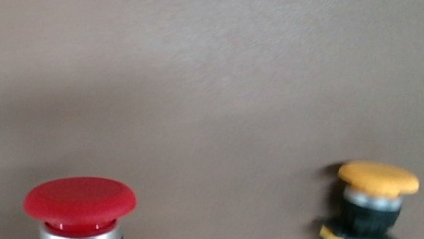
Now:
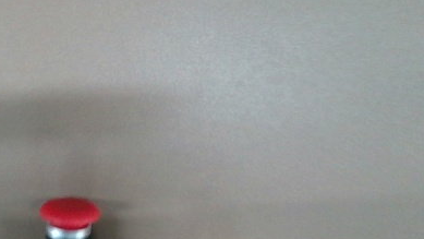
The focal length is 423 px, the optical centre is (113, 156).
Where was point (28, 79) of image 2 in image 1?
[115, 2]
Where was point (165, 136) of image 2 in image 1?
[280, 40]
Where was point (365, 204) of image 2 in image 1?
out of view
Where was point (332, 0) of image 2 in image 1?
out of view
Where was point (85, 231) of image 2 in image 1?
moved
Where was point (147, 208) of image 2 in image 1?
[270, 127]
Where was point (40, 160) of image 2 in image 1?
[142, 95]
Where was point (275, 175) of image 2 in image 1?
[412, 61]
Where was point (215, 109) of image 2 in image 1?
out of view
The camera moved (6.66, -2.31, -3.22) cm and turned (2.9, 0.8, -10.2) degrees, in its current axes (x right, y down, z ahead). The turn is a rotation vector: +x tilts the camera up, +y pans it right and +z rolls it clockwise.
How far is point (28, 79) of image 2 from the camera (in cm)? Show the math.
Same point in image 1: (115, 2)
Lens distortion: small
With the camera's turn undone = (115, 2) rotated by (-2.9, -0.8, 10.2) degrees = (134, 28)
Shift in x = 134 - 28 = 106 px
Pixels from centre = 134 - 113 = 21 px
Depth = (focal length * move right - pixels from centre * move ahead) / shift = (423 * 6.66 - 21 * (-3.22)) / 106 = (2817.18 - (-67.62)) / 106 = 2884.8 / 106 = 27.2 cm
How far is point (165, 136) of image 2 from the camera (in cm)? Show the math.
Same point in image 1: (280, 40)
Lens distortion: small
With the camera's turn undone = (280, 40) rotated by (-2.9, -0.8, 10.2) degrees = (287, 93)
Shift in x = 287 - 165 = 122 px
Pixels from centre = 287 - 113 = 174 px
Depth = (focal length * move right - pixels from centre * move ahead) / shift = (423 * 6.66 - 174 * (-3.22)) / 122 = (2817.18 - (-560.28)) / 122 = 3377.46 / 122 = 27.7 cm
